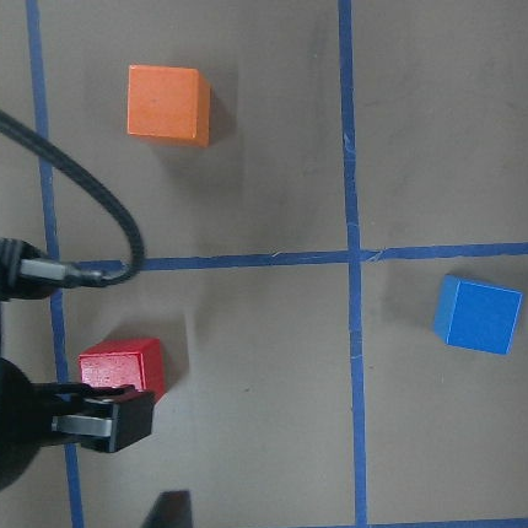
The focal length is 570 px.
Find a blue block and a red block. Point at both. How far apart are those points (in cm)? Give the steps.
Blue block: at (477, 316), depth ≈ 42.3 cm
Red block: at (116, 362), depth ≈ 42.6 cm
Difference in the image plane ≈ 27.0 cm
Depth difference = 42.6 - 42.3 = 0.3 cm
Total distance = √(difference in the image plane² + depth difference²) = √(27.0² + 0.3²) = 27.0 cm
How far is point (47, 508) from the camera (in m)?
0.49
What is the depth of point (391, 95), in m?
0.45
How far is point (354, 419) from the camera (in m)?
0.48
